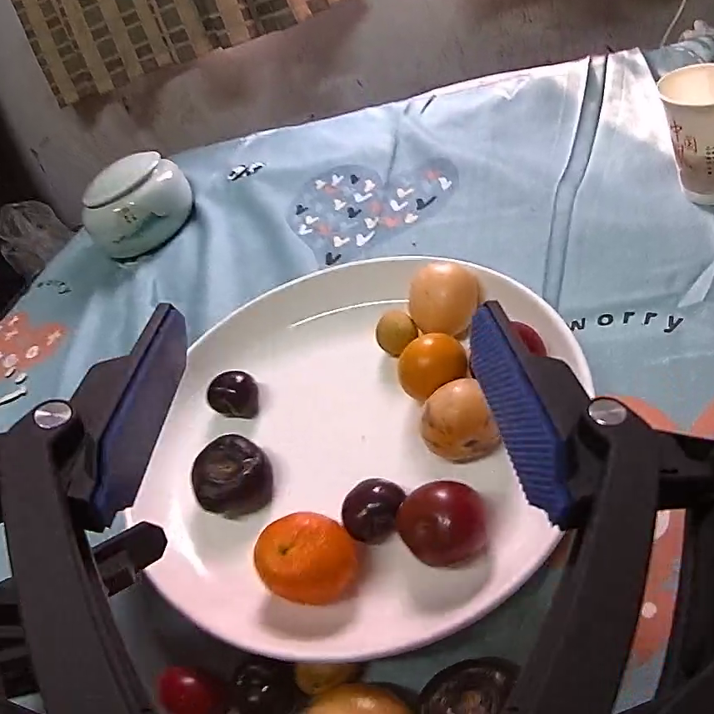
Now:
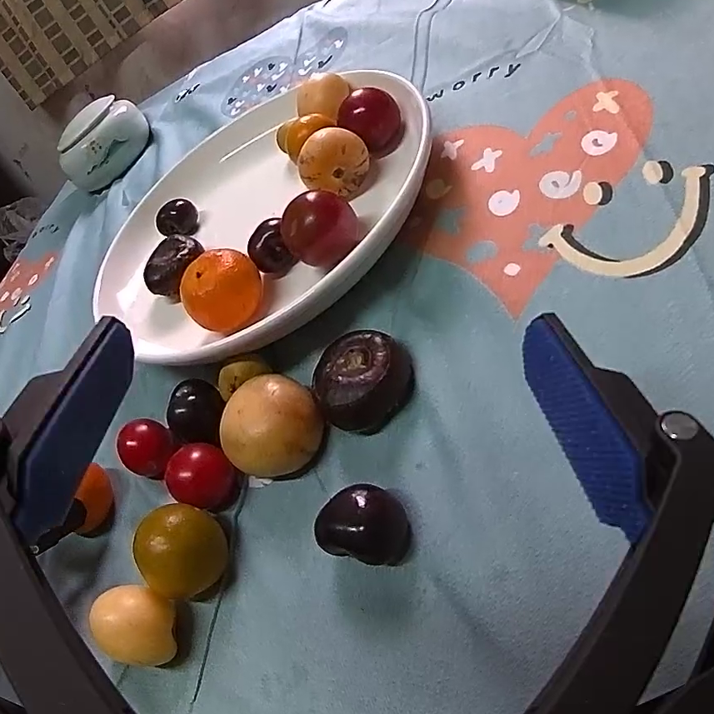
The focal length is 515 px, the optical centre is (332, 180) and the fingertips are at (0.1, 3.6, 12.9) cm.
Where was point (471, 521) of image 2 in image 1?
out of view
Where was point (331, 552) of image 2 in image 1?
out of view
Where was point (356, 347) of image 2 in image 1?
[476, 690]
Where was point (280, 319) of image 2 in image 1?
[386, 648]
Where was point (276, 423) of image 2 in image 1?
out of view
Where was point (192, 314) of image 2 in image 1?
[263, 577]
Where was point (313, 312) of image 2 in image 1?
[427, 642]
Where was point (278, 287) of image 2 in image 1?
[374, 559]
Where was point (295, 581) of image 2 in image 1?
out of view
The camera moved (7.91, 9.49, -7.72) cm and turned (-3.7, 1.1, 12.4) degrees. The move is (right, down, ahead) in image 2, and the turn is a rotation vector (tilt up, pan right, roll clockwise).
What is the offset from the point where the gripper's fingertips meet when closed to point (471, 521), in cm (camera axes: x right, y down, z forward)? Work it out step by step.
Match in image 1: out of view, so can't triangulate
Depth ≈ 13.7 cm
Right of the camera ≈ 4.6 cm
Down from the camera ≈ 11.2 cm
From the fingertips = (right, down, depth) − fingertips = (4.6, 11.2, 13.7) − (0.1, 3.6, 12.9) = (4.5, 7.6, 0.8) cm
If I closed now, would that point be between the fingertips? no
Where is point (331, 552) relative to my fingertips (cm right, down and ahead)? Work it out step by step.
Match in image 1: out of view, so can't triangulate
Depth ≈ 14.2 cm
Right of the camera ≈ 0.0 cm
Down from the camera ≈ 12.7 cm
From the fingertips = (right, down, depth) − fingertips = (0.0, 12.7, 14.2) − (0.1, 3.6, 12.9) = (-0.1, 9.1, 1.3) cm
If I closed now, would that point be between the fingertips? no
